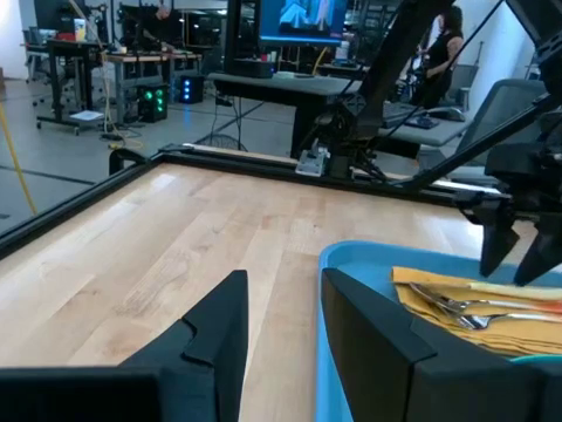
Report the depth value at the surface at column 502, row 290. Reply in plain English. -> I'd estimate 459 mm.
Report the depth value at the surface at column 543, row 308. Reply in plain English. -> I'd estimate 441 mm.
Report the depth value at the surface at column 444, row 235. Reply in plain English. -> I'd estimate 627 mm.
Report the depth value at the surface at column 62, row 86. Reply in plain English. -> I'd estimate 3987 mm.
Report the depth value at the surface at column 283, row 79. Reply in plain English. -> I'd estimate 1406 mm.
Report the depth value at the surface at column 418, row 292. Reply in plain English. -> I'd estimate 436 mm.
Looking at this photo, what's the depth of the surface at column 171, row 29? Reply in plain English. -> Close to 4016 mm.
Please give distance of the surface at column 62, row 86 from the surface at column 543, row 308. Reply in plain English. -> They're about 4706 mm apart.
